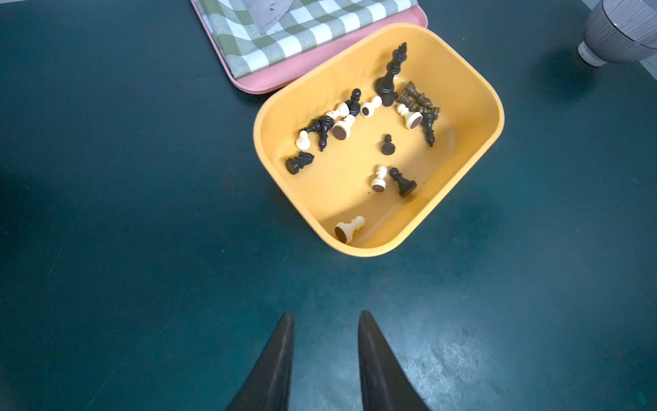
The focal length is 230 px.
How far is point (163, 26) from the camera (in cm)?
28.7
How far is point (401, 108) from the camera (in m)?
0.290
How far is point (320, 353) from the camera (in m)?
0.205
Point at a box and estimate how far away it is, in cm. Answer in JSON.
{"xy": [462, 117], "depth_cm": 27.7}
